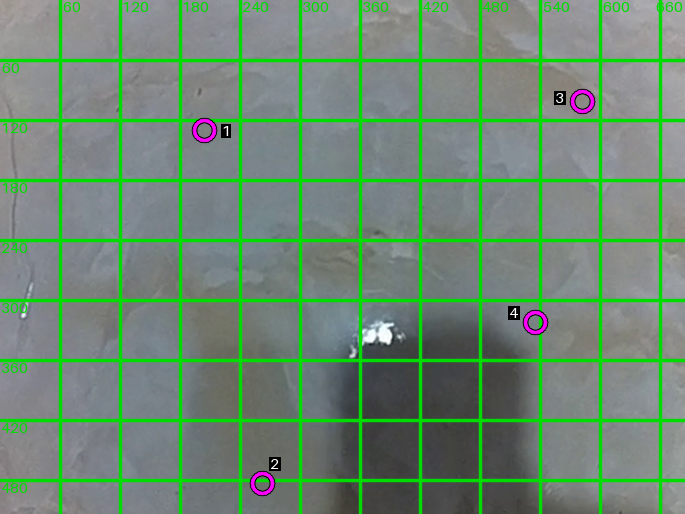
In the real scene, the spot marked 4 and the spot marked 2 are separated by 63 millimeters, point to point.
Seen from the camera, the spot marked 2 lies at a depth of 99 millimeters.
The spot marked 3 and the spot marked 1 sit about 87 millimeters from each other.
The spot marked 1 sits 119 millimeters from the camera.
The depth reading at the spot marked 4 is 101 millimeters.
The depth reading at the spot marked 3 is 110 millimeters.
